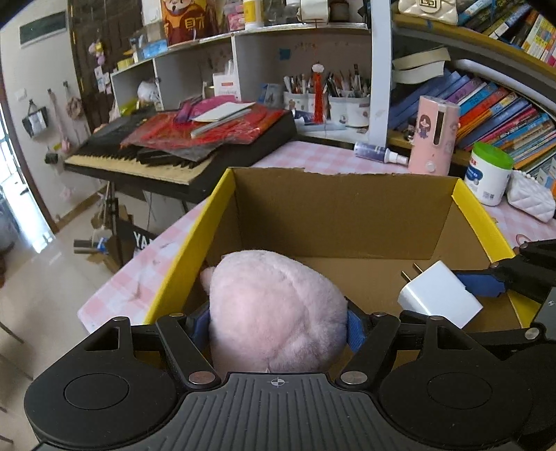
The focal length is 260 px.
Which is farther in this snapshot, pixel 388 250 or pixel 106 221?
pixel 106 221

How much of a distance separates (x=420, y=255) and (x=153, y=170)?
54.6 centimetres

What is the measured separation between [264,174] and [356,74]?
0.643 meters

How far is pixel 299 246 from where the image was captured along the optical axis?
297 millimetres

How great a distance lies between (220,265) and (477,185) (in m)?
0.480

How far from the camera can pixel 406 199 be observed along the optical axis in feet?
0.785

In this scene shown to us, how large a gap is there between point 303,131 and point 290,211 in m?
0.482

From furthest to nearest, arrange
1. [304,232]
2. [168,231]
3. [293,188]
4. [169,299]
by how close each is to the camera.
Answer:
[168,231] → [304,232] → [293,188] → [169,299]

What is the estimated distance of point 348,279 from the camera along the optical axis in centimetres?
28.1

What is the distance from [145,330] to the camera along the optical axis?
85 millimetres

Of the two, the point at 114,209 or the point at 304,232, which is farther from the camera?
the point at 114,209

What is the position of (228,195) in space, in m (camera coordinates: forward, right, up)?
(0.234, -0.047, 0.040)

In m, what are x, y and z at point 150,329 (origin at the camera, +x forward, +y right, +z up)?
(0.087, -0.050, -0.035)

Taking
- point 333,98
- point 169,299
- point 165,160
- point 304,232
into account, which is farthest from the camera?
point 333,98

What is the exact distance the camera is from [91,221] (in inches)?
47.04

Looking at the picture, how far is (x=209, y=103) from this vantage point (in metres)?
0.677

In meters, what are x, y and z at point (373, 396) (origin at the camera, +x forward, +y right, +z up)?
(0.051, 0.023, -0.038)

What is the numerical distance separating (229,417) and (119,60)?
1.862 metres

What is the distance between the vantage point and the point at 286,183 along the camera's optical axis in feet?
0.808

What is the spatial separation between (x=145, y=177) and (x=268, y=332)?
0.548 meters

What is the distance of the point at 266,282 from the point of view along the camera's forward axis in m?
0.115

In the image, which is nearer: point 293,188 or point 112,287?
point 293,188

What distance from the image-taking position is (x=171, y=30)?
56.2 centimetres
